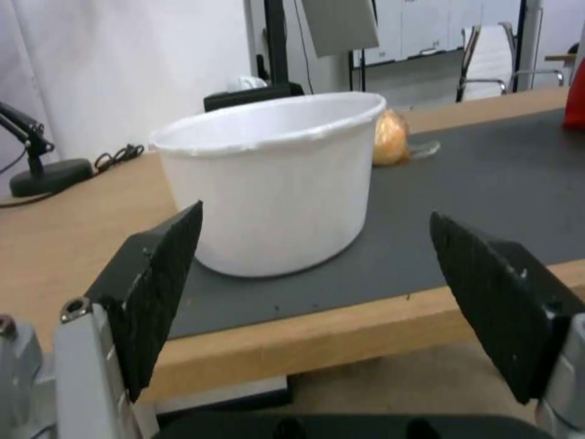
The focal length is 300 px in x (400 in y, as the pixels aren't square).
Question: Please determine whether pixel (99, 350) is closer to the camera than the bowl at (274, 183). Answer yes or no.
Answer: Yes

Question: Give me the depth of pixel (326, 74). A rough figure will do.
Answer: 10 feet

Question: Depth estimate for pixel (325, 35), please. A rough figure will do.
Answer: 6 feet

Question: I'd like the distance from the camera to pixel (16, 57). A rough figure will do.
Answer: 2 feet

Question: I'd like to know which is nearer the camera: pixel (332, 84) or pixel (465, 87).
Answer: Pixel (465, 87)

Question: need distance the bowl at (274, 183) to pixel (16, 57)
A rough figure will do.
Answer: 3 feet

